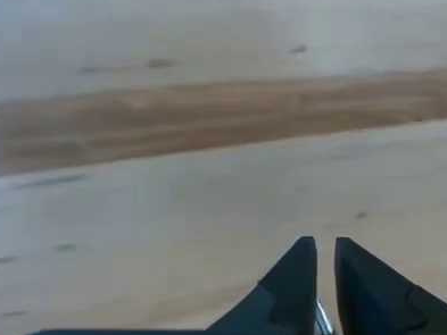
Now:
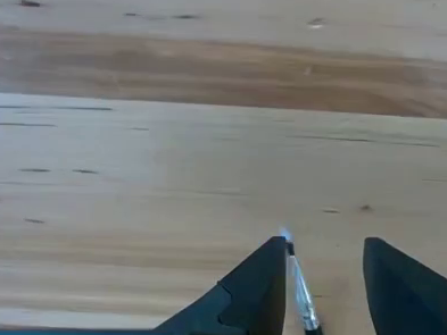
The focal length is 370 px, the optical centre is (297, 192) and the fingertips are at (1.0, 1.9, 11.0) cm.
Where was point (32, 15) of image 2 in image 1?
out of view
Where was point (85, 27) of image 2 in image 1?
[35, 92]
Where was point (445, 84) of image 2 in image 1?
[416, 91]
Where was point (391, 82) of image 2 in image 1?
[370, 97]
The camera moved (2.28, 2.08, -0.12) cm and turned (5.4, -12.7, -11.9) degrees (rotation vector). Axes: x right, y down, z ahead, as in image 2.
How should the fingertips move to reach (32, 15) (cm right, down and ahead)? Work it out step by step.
In image 1: out of view, so can't triangulate
Estimated depth ≈ 10.2 cm
Right of the camera ≈ -7.4 cm
Down from the camera ≈ -5.0 cm
Offset = (right, down, depth) − fingertips = (-7.4, -5.0, 10.2) − (1.0, 1.9, 11.0) = (-8.4, -6.9, -0.8) cm
Between the fingers? no
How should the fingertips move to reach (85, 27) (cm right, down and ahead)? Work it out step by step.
In image 1: (35, 92)
Lens distortion: small
Corrected for the turn = (35, 92) rotated by (-5.4, 12.7, 11.9) degrees = (165, 100)
Shift in x = 165 − 85 = 80 px
Pixels from centre = 165 − 297 = -132 px
Depth = (focal length × move right − pixels from centre × move ahead) ÷ shift = (370 × 2.28 − (-132) × (-0.12)) ÷ 80 = (843.6 − 15.84) ÷ 80 = 827.76 ÷ 80 = 10.3 cm
Right of the camera = (x − centre x) × depth ÷ focal length = (85 − 297) × 10.3 ÷ 370 = -5.9 cm
Down from the camera = (y − centre y) × depth ÷ focal length = (27 − 192) × 10.3 ÷ 370 = -4.6 cm
Offset = (right, down, depth) − fingertips = (-5.9, -4.6, 10.3) − (1.0, 1.9, 11.0) = (-6.9, -6.5, -0.7) cm
Between the fingers? no
